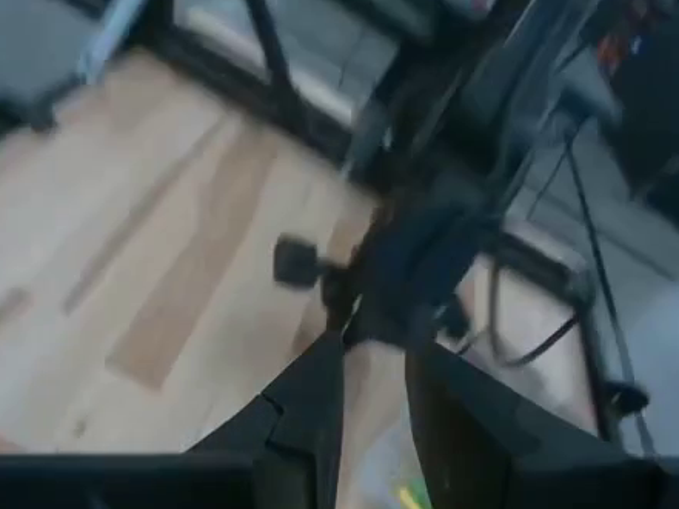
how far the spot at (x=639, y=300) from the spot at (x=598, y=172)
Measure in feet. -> 4.2
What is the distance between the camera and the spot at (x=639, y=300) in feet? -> 9.4
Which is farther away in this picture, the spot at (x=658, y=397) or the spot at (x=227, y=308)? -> spot at (x=658, y=397)
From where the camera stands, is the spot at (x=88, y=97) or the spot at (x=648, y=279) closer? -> spot at (x=88, y=97)
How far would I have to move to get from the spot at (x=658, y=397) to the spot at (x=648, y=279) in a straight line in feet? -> 3.2
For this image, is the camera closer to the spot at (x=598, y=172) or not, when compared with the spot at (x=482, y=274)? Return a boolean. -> false
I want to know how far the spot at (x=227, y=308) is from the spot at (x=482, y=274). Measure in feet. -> 1.3
